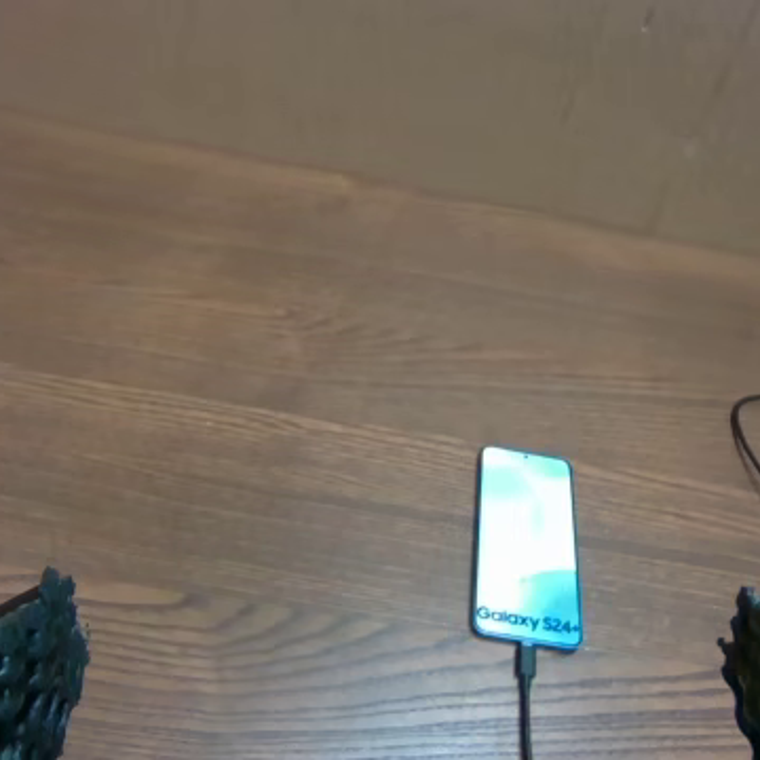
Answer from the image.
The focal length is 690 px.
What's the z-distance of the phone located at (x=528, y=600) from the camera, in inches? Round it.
18
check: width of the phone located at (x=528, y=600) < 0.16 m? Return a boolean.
True
